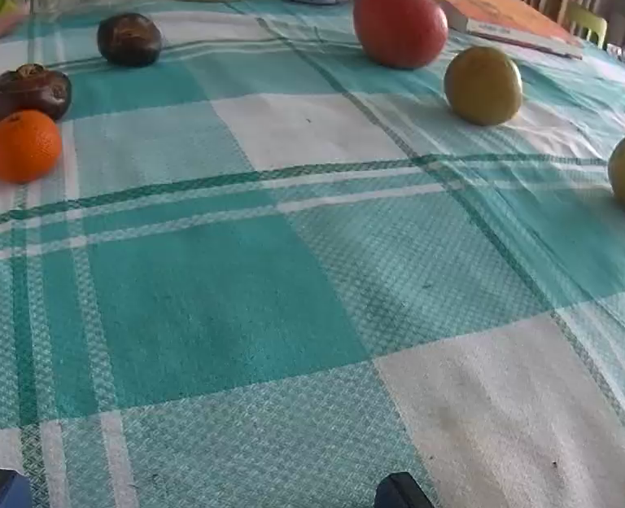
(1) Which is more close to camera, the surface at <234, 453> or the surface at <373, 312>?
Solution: the surface at <234, 453>
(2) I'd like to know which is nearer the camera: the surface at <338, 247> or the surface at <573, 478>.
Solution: the surface at <573, 478>
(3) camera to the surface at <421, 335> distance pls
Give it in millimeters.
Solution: 157 millimeters
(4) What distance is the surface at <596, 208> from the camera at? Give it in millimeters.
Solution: 252 millimeters
